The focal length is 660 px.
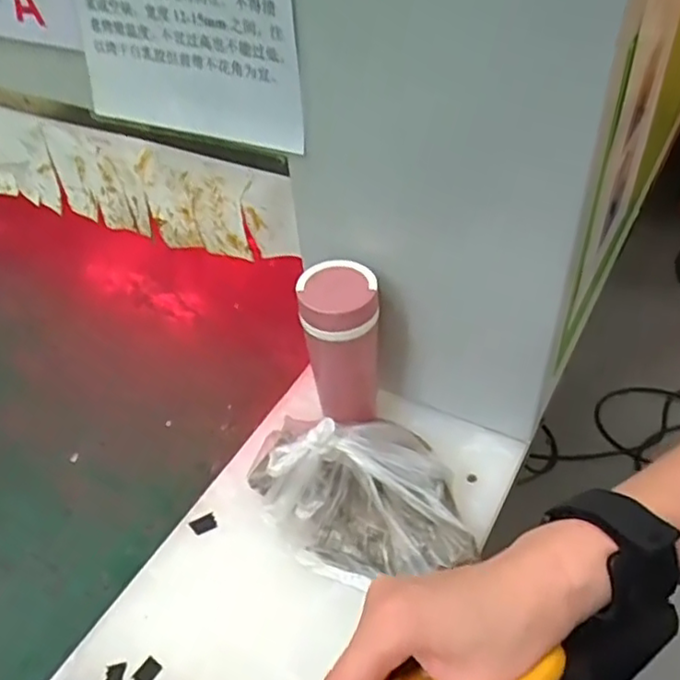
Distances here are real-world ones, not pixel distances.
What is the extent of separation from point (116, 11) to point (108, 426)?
0.425 metres

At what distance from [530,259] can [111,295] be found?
2.006 ft

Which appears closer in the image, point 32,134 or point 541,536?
point 541,536

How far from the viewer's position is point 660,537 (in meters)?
0.285

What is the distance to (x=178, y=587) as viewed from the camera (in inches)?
21.52

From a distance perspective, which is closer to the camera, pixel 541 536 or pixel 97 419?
pixel 541 536

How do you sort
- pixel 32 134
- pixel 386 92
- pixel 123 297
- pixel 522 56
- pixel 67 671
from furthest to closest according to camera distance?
1. pixel 123 297
2. pixel 32 134
3. pixel 67 671
4. pixel 386 92
5. pixel 522 56

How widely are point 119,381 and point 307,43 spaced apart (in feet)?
1.594

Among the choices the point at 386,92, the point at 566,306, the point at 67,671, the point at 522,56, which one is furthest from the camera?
the point at 566,306

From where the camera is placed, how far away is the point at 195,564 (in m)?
0.561

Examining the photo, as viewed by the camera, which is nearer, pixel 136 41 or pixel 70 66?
pixel 136 41

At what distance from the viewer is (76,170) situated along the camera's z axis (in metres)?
0.742

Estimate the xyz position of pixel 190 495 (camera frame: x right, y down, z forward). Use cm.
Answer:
(-15.0, 15.5, 65.6)

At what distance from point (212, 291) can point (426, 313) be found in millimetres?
357

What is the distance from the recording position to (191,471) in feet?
2.228

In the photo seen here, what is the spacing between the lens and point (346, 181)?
1.731ft

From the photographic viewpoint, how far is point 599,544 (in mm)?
291

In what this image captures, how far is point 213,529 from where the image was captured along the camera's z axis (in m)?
0.581

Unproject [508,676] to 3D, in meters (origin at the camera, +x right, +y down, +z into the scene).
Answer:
(0.067, 0.135, 0.262)

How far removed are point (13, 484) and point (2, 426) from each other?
0.091 meters

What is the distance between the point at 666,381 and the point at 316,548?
149.5 centimetres

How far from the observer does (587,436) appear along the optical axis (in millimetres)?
1727

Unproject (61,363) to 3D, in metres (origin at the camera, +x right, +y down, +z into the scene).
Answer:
(-0.347, 0.029, 0.816)
